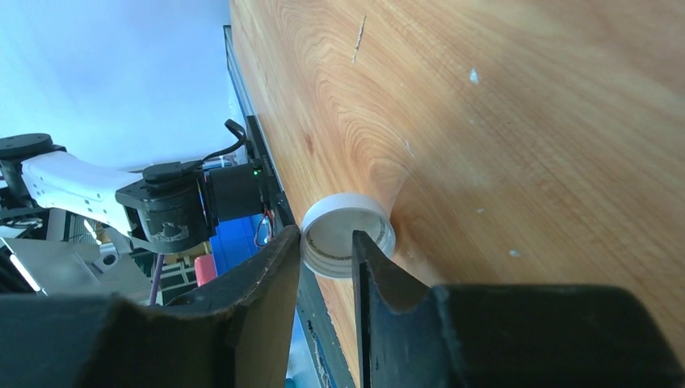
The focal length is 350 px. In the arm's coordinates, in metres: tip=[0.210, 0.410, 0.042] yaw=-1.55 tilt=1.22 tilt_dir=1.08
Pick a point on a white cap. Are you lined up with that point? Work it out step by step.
White cap: pixel (348, 212)
Where the gripper would land if lowered straight down: (325, 233)
Error right in the image ≈ 0.001 m
Error up in the image ≈ 0.009 m
Image right, in the arm's axes = (cos(yaw), sin(yaw)) = (cos(-1.55), sin(-1.55)) = (0.021, -1.000)
Image up, in the arm's axes = (-sin(yaw), cos(yaw)) = (1.000, 0.021)
Move = error right * image right + error up * image up = 0.001 * (0.021, -1.000) + 0.009 * (1.000, 0.021) = (0.009, -0.001) m
Target = tip + move = (0.210, 0.410) + (0.009, -0.001) = (0.219, 0.409) m
Distance to move = sqrt(0.009^2 + (-0.001)^2) = 0.009 m
Lined up (within 0.02 m)? 0.009 < 0.02, so yes
